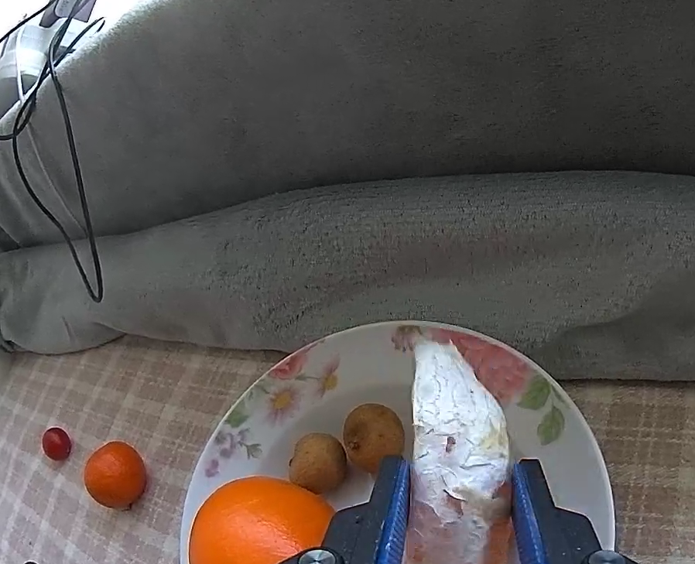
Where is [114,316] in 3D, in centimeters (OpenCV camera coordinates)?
(-17.3, 1.8, 32.0)

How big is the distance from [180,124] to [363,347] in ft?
0.506

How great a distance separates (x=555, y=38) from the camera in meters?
0.141

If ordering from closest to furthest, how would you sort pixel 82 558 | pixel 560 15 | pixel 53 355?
pixel 560 15 → pixel 82 558 → pixel 53 355

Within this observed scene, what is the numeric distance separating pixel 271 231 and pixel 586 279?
15.2cm

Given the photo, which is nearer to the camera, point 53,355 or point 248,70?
point 248,70

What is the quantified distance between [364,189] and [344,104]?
0.041 metres

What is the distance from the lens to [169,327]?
0.305 m

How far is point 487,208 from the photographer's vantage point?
18.7 cm

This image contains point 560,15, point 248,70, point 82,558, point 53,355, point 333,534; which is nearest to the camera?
point 333,534

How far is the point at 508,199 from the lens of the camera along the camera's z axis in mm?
183

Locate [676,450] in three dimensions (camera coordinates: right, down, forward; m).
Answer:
(0.134, 0.067, 0.153)

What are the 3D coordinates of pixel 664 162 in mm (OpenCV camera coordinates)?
(121, -52, 155)

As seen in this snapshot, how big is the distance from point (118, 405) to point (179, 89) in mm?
219

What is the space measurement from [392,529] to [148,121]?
9.63 inches

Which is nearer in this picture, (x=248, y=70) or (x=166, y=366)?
(x=248, y=70)

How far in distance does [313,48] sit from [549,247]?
0.127 metres

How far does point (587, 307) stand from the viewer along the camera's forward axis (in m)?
0.174

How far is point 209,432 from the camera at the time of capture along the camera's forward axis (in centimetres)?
26.3

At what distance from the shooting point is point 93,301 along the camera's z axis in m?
0.327

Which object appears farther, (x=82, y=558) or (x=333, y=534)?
(x=82, y=558)

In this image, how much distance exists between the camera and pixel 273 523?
14.1cm

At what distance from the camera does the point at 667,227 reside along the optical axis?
148 mm
